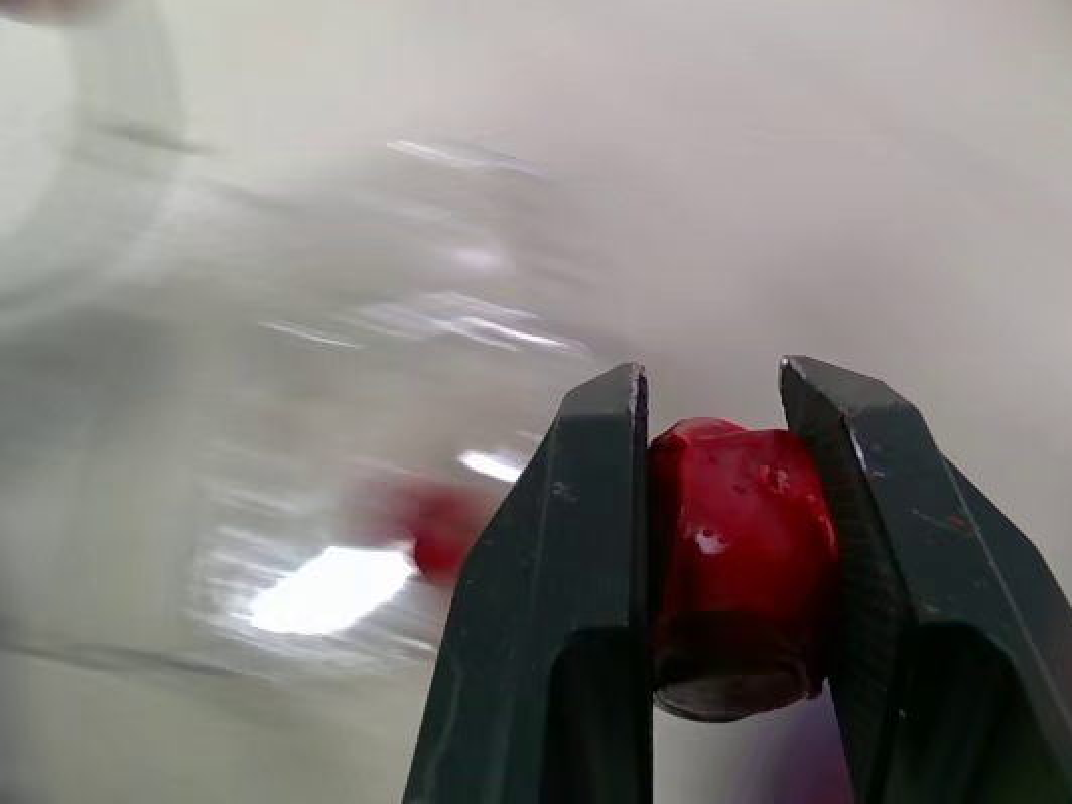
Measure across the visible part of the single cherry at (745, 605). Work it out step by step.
Physical size: about 2.8 cm
Opposite edges: (744, 427), (747, 715)
Size in pixels = sqrt((747 - 744)^2 + (715 - 427)^2) = 288 px
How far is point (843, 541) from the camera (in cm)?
7.1
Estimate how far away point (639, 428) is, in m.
0.08
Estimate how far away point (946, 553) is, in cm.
6.1
